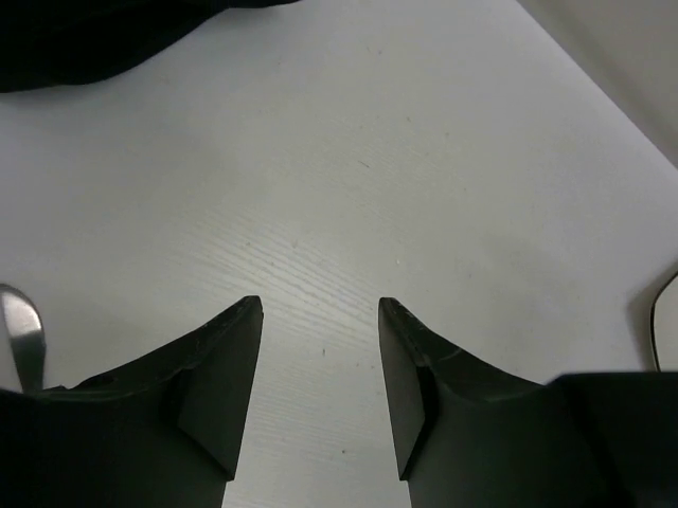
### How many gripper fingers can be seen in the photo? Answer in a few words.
Two fingers

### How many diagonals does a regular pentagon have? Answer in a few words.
Five diagonals

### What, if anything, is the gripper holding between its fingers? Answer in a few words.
Nothing

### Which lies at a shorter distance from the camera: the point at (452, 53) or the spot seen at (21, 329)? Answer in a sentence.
The spot seen at (21, 329) is closest.

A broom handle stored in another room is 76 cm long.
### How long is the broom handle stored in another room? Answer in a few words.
76 cm

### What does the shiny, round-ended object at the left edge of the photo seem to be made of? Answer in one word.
Metal

